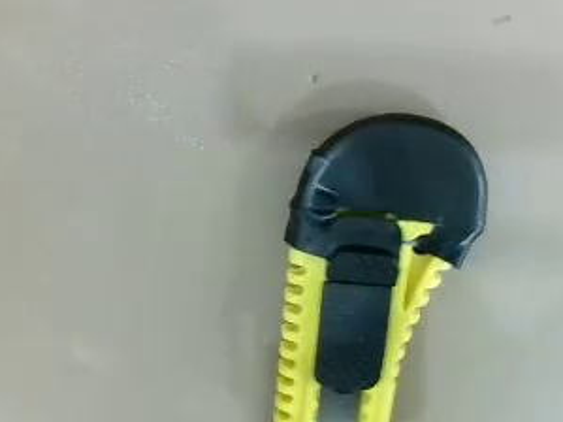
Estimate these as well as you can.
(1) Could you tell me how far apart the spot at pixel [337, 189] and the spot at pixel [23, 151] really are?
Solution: 6.5 cm
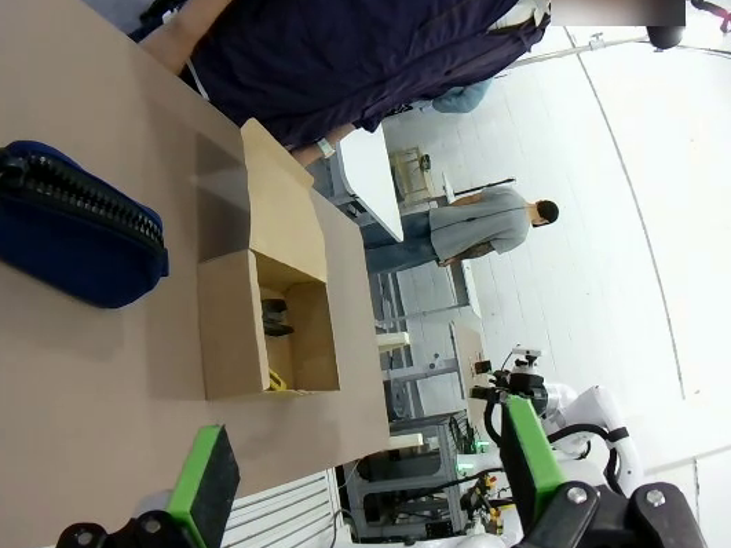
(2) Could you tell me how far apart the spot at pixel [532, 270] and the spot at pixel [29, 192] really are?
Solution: 429.1 cm
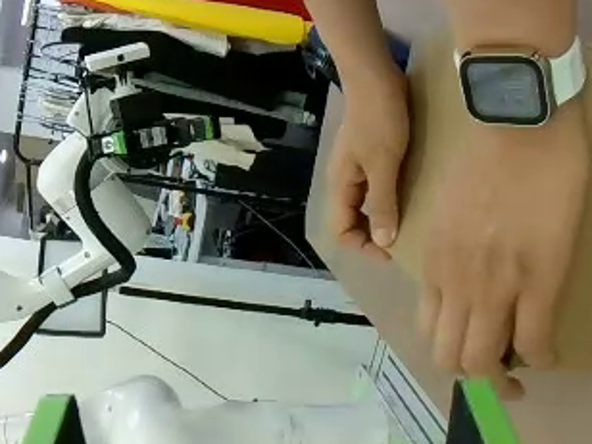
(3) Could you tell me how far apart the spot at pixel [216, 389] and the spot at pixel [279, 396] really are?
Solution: 12.1 cm
